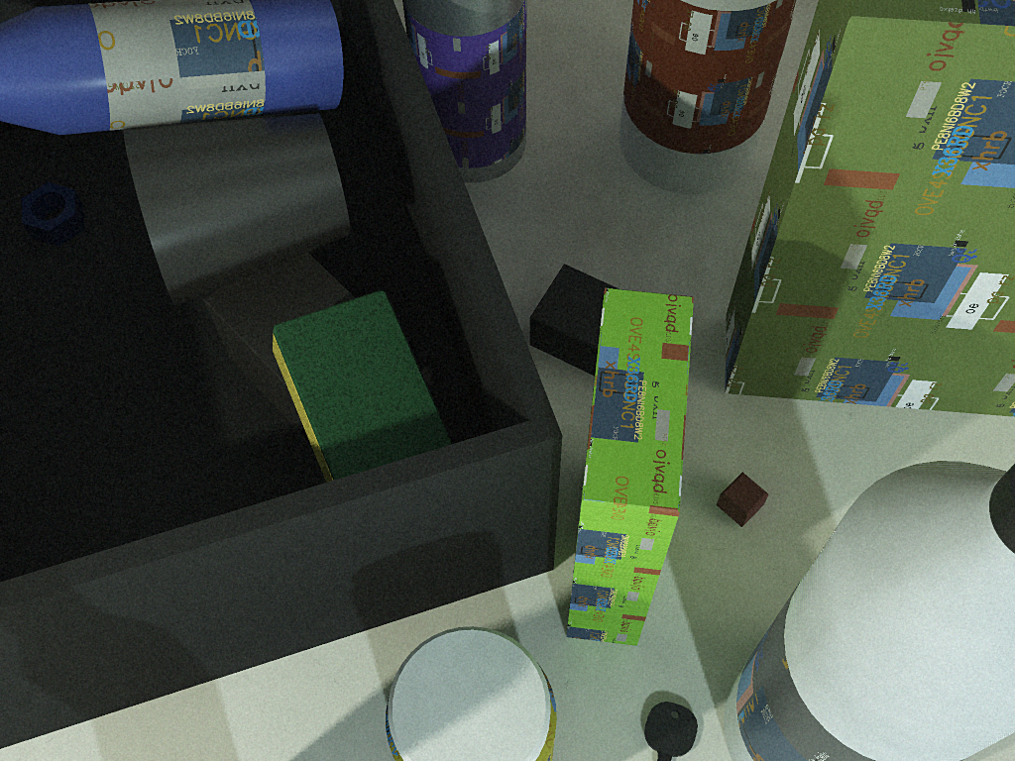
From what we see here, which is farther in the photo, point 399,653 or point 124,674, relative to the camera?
point 399,653

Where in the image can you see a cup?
[235,196]

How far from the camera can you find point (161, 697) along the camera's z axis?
1.959 feet

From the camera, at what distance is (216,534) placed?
0.457m

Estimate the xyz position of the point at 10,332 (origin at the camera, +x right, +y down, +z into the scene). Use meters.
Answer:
(-0.293, -0.028, 0.694)

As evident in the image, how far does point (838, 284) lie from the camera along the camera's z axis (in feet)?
1.843

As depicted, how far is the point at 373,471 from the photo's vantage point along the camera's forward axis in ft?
1.537

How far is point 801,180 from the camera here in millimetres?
495

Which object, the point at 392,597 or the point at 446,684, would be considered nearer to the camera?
the point at 446,684

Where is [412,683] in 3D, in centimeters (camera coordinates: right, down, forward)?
(-3.9, 12.3, 47.9)

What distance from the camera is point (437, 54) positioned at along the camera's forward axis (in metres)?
0.646

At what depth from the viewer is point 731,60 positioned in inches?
24.87

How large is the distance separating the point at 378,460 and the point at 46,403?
0.763 feet

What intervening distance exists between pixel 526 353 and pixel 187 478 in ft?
0.823

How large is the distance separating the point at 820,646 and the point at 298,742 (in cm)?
29.4

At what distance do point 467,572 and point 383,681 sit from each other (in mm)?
74

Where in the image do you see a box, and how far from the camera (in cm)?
(630, 463), 44.6 cm

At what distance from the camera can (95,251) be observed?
2.361 feet

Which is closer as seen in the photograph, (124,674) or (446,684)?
(446,684)
